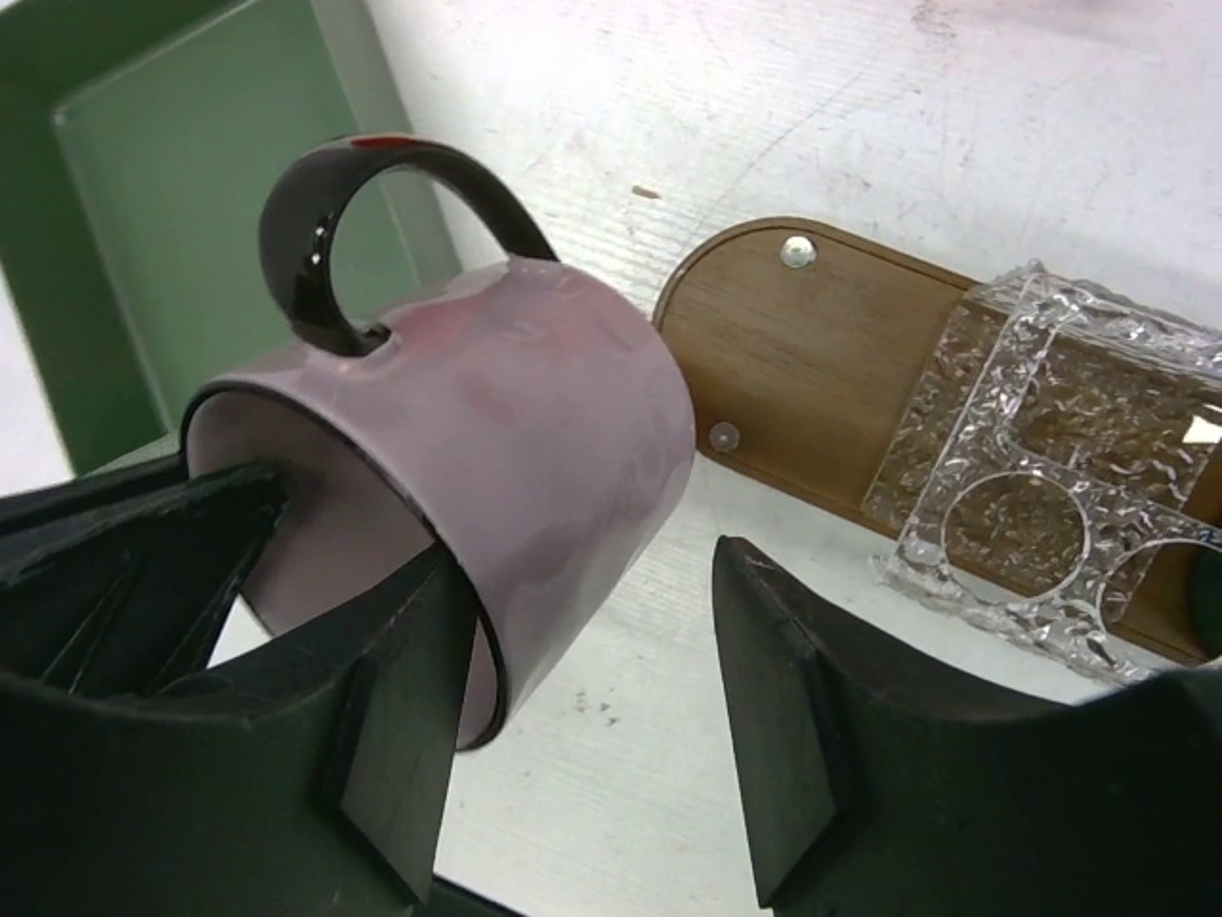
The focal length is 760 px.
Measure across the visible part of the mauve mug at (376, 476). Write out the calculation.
Actual size ≈ 11.6 cm
Opposite edges: (265, 624), (549, 248)
Apparent size = √((549 − 265)² + (624 − 248)²) = 471 px
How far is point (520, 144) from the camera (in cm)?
33.3
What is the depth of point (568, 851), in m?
0.36
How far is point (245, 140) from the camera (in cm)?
35.7
